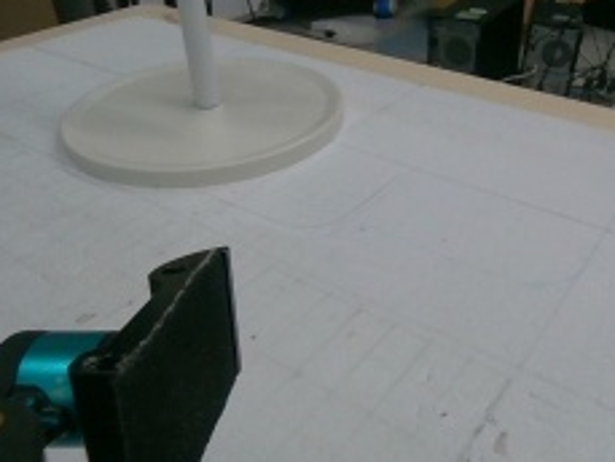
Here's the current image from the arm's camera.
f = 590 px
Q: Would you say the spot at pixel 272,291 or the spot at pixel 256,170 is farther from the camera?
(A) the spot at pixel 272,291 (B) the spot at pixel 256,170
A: (B)
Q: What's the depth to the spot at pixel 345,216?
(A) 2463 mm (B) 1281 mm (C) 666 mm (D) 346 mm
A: (D)
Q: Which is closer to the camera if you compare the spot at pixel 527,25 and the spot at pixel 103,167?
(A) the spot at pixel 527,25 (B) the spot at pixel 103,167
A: (B)
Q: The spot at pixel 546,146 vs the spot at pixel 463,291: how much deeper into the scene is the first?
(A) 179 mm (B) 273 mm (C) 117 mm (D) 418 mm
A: (C)
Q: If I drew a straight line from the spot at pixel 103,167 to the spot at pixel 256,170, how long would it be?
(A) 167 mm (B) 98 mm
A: (B)
